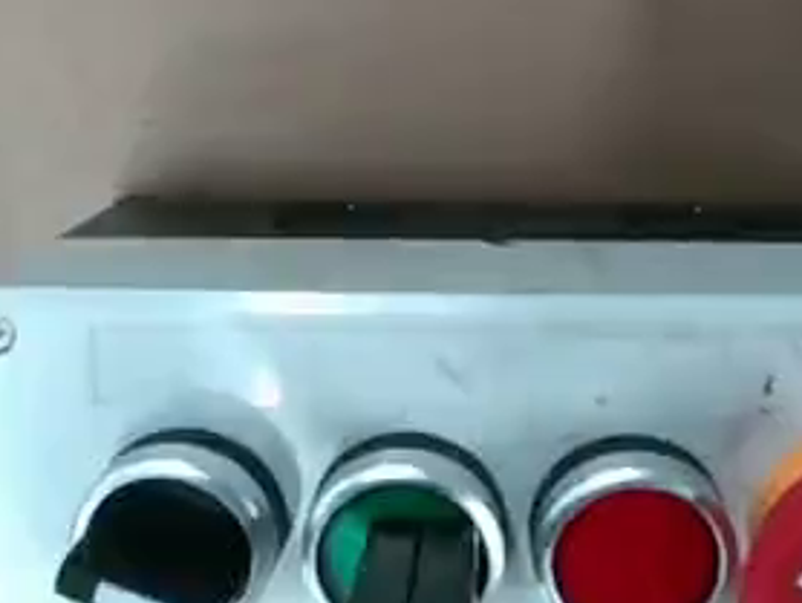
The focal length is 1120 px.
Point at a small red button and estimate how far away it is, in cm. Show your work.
Location: (639, 552)
Edge pixels: (552, 564), (719, 564)
Apparent span = 719 − 552 = 167 px
Real span ≈ 2.4 cm
Distance = focal length × real span ÷ apparent span = 1120 × 2.4 ÷ 167 = 16.1 cm
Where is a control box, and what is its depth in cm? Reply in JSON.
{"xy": [760, 451], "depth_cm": 16.6}
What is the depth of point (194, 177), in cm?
22.5
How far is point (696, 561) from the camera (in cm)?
16.0
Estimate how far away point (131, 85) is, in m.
0.22
